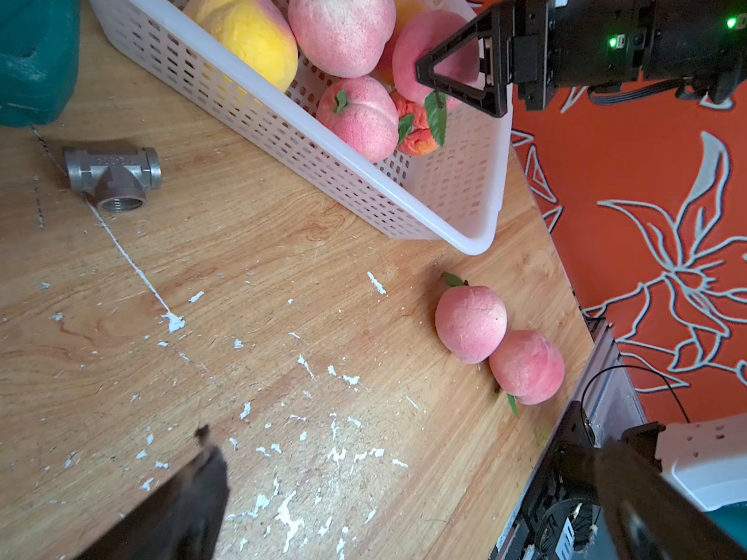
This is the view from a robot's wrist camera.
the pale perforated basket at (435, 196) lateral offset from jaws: 3.7 cm to the right
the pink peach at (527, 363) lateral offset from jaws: 13.9 cm to the right
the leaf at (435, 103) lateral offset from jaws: 3.2 cm to the right
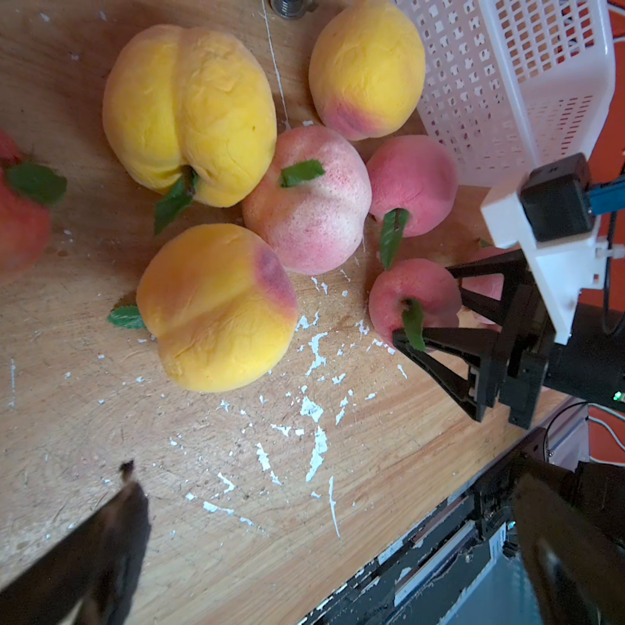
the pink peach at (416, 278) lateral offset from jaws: 7.5 cm to the right
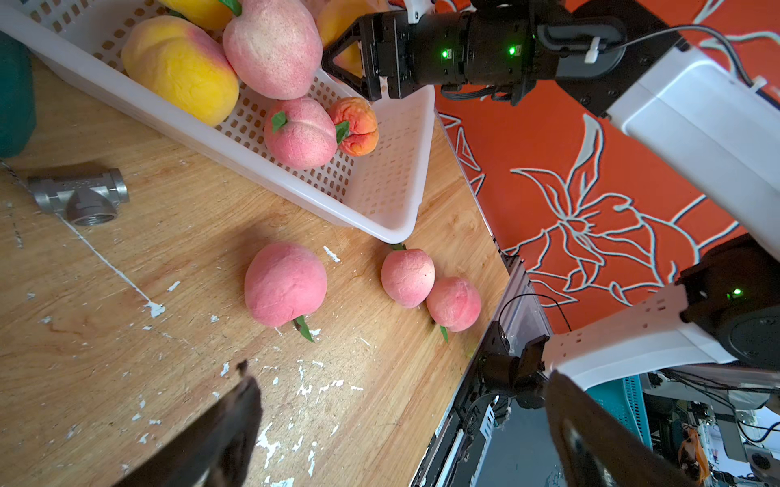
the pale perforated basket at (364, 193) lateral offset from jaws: 4.0 cm to the left
